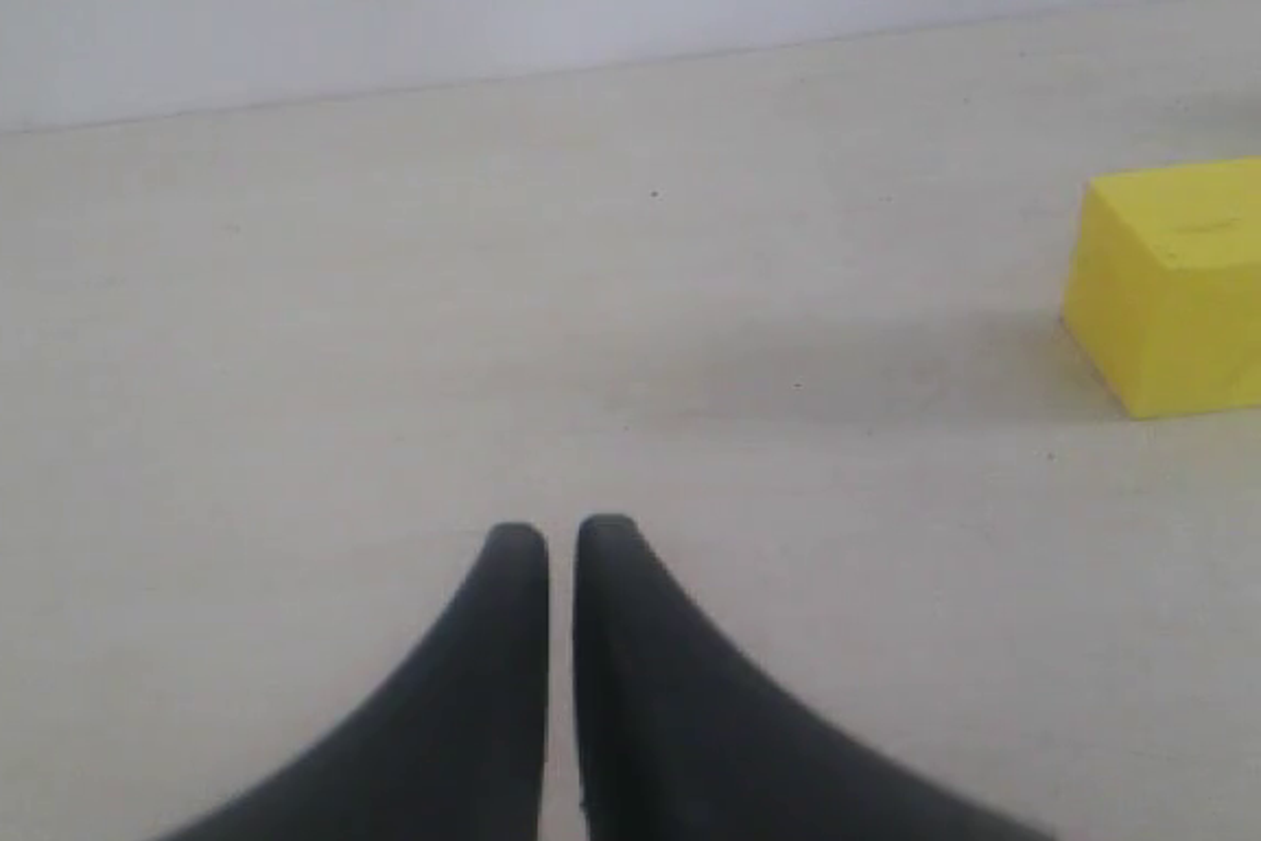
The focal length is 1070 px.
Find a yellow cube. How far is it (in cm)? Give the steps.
Position in the image: (1174, 285)
Edges: (1161, 169), (1161, 416)
Apparent size = 416 - 169 = 247 px
Actual size ≈ 8.3 cm
Distance from the camera = focal length · actual size / apparent size = 1070 · 8.3 / 247 = 36.0 cm
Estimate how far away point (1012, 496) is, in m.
0.34
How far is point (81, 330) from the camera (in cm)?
47.0
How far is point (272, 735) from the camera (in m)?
0.29
